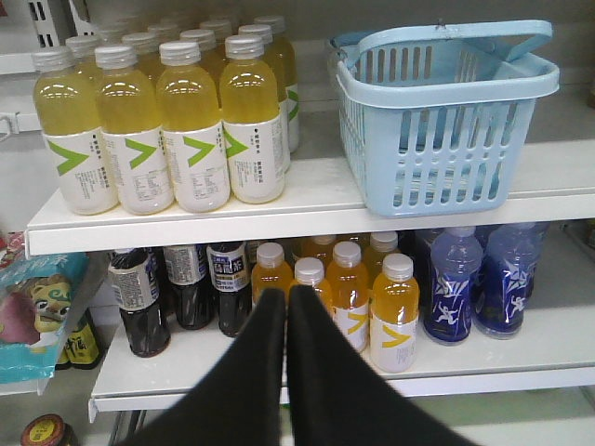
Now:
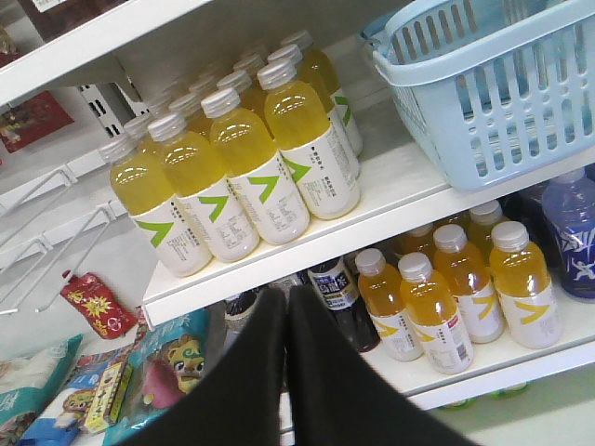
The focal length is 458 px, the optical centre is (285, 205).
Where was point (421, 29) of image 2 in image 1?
[384, 58]
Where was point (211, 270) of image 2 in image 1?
[112, 217]
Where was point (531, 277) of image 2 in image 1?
[403, 308]
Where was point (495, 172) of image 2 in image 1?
[407, 206]
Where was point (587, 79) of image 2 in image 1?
[505, 151]
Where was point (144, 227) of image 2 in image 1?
[55, 150]
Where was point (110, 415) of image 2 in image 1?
out of view
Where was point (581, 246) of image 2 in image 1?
[451, 293]
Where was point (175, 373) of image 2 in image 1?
[34, 311]
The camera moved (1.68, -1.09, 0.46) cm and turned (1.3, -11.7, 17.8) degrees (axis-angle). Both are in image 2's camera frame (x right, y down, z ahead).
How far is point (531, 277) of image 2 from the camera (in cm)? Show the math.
In image 1: (403, 308)
Lens distortion: small
Without the rotation = (403, 308) rotated by (-1.3, 11.7, -17.8) degrees = (540, 268)
Parallax in x = 540 - 531 = 9 px, too small to triangulate
Depth by eye ≈ 56.5 cm
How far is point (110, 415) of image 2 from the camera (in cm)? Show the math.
In image 1: out of view, so can't triangulate
Depth by eye ≈ 76.5 cm
